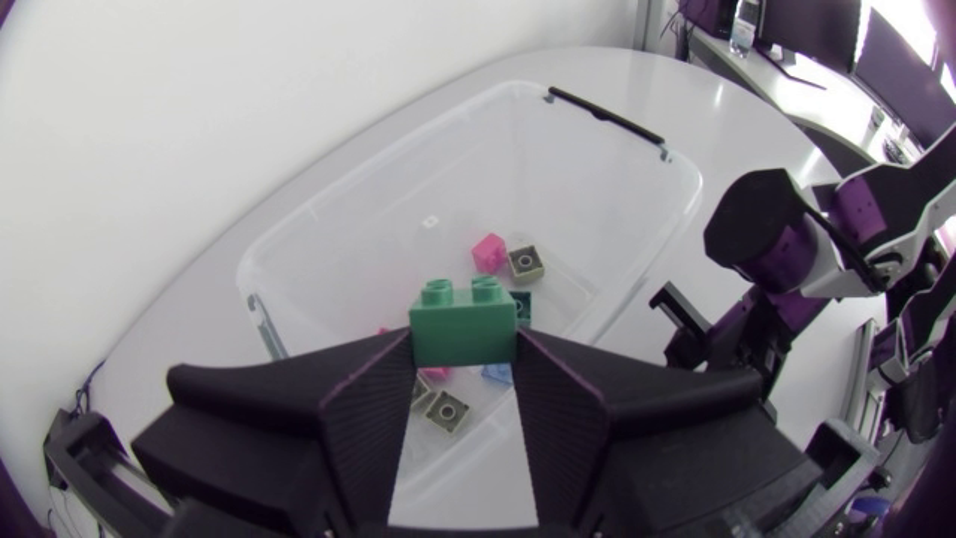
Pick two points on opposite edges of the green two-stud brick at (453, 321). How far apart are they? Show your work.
Real size ~ 3.1 cm
Edge pixels: (411, 325), (518, 317)
Size in pixels = sqrt((518 - 411)**2 + (325 - 317)**2) = 107 px
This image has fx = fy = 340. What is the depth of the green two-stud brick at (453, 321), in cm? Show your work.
Depth = focal length * real size / size in pixels = 340 * 3.1 / 107 = 9.9 cm
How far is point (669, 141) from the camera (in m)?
0.47
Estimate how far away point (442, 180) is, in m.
0.28
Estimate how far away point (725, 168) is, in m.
0.42
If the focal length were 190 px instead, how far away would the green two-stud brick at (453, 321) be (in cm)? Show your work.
Depth = focal length * real size / size in pixels = 190 * 3.1 / 107 = 5.5 cm
